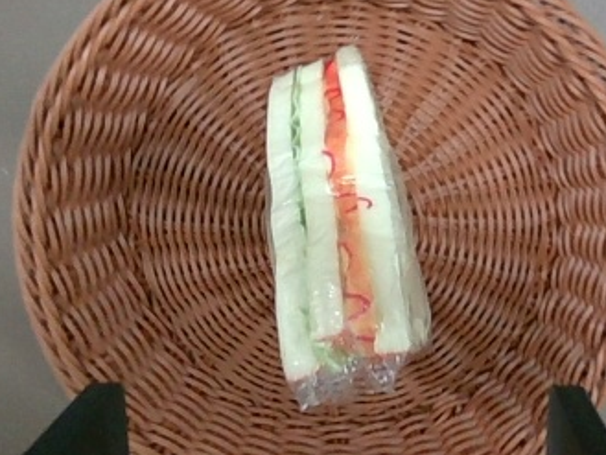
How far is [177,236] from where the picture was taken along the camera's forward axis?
37.8cm

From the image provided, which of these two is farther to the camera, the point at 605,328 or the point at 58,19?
the point at 58,19

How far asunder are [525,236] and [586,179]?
0.044m

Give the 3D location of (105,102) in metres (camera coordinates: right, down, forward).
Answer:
(-0.091, -0.059, 0.343)

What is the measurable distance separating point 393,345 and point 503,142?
0.141m

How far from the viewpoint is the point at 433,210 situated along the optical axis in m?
0.355

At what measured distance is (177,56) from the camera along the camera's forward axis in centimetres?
35.2

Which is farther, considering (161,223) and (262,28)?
(161,223)

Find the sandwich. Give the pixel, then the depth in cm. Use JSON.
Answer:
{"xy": [339, 231], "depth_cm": 27.5}

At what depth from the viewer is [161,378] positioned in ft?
1.248

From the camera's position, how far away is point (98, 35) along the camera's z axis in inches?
12.47

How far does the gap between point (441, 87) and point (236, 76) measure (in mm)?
101

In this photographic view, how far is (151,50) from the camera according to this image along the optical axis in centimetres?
34.0

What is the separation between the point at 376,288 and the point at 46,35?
227 millimetres

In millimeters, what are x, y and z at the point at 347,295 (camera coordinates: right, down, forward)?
(17, 24, 263)

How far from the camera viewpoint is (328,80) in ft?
1.029

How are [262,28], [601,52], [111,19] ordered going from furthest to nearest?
[262,28] → [111,19] → [601,52]

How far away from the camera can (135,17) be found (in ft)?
1.047
